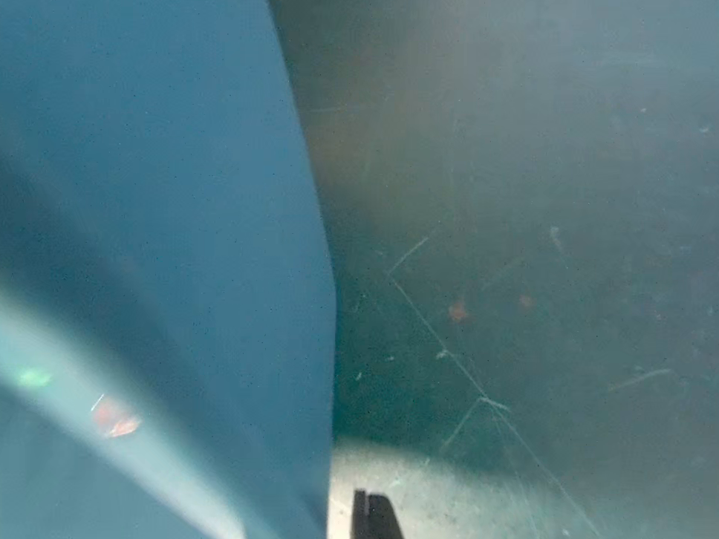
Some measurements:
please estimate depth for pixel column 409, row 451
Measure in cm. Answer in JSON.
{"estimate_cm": 13.7}
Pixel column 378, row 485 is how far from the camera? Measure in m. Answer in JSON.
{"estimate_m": 0.137}
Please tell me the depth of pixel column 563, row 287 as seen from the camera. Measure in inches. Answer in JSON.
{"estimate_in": 5.4}
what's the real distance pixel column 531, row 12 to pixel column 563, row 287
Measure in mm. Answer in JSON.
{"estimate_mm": 72}
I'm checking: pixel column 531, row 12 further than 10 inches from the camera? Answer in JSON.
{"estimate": false}
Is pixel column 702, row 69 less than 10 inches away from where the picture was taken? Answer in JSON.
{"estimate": true}
